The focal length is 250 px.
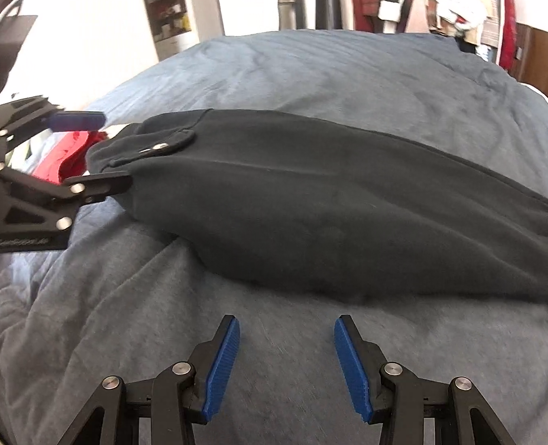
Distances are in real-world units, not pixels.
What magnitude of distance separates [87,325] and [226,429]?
0.119 m

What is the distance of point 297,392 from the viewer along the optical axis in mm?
97

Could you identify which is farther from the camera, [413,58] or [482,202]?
[413,58]

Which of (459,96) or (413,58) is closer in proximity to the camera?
(459,96)

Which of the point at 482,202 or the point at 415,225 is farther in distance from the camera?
the point at 482,202

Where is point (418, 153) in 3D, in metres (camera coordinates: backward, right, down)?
(-0.188, 0.125, -0.064)

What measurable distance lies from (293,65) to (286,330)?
52.3 centimetres

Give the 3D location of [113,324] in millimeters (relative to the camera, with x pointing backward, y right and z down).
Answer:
(-127, -105, 61)

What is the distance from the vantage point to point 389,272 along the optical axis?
0.398 feet

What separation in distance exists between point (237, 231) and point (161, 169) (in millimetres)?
75

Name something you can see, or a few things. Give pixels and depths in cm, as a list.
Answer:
- pants [323, 201]: 14.3 cm
- blue bed cover [283, 75]: 41.1 cm

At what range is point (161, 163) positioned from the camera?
160 millimetres

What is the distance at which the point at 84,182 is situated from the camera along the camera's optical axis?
0.361ft

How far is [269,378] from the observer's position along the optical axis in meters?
0.102

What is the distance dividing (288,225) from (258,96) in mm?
280

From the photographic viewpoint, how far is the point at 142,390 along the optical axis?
0.061 meters

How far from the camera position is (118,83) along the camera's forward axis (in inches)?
68.18

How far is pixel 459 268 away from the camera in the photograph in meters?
0.112
